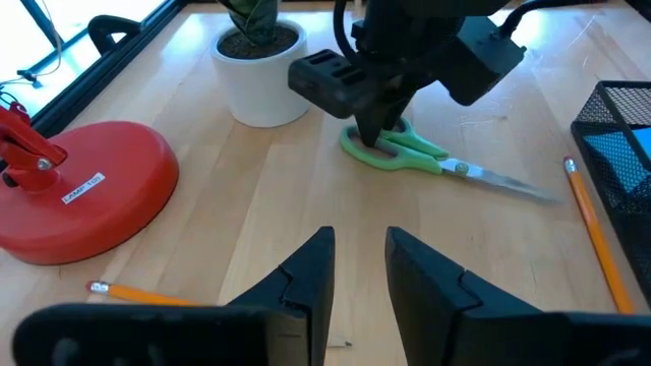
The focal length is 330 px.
If you edit the photo so the scissors and the potted plant trade places, would the potted plant then be on the left or right of the scissors? Format: JSON
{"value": "right"}
If the photo were mistakenly rotated 180 degrees and then flipped top-to-bottom, which side of centre would the organizer at pixel (611, 125) be on, left or right? Format: JSON
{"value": "left"}
Looking through the wrist camera, on which side of the gripper would you find the potted plant: right or left? Format: JSON
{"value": "left"}
Which of the gripper's sides, left or right, faces the scissors from the wrist camera's view? Format: JSON
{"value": "right"}
